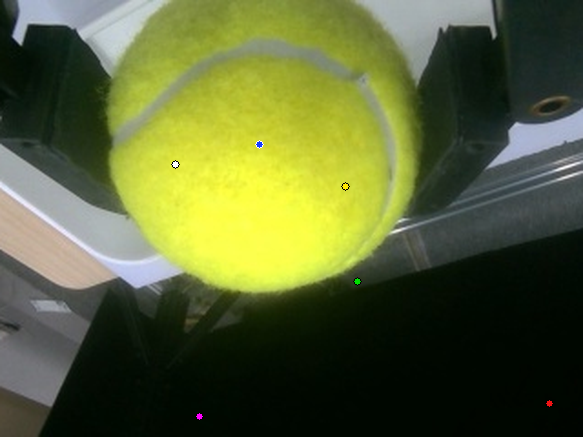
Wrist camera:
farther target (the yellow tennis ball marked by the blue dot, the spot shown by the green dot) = The spot shown by the green dot
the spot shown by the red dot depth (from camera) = 798 mm
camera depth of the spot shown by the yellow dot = 70 mm
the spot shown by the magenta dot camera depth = 1147 mm
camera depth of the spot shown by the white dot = 72 mm
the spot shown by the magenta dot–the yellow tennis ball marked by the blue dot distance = 1253 mm
